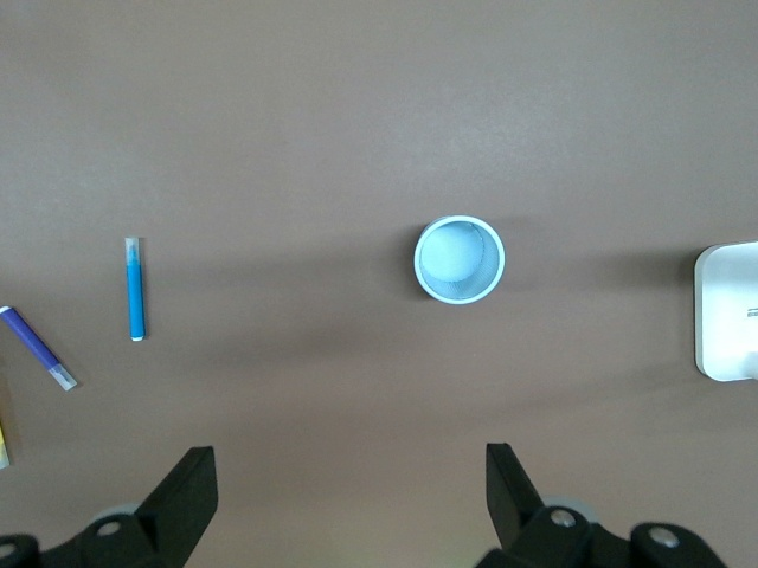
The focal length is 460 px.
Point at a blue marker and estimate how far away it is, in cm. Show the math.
Location: (133, 243)
Edge pixels: (131, 237), (138, 339)
Apparent size = √((138 - 131)² + (339 - 237)²) = 102 px
Actual size ≈ 13.0 cm
Distance from the camera = focal length × actual size / apparent size = 460 × 13.0 / 102 = 58.6 cm
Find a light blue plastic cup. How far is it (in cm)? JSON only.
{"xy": [458, 259], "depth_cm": 55.0}
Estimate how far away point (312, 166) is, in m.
0.54
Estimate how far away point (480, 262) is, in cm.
54.7
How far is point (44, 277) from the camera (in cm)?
57.9
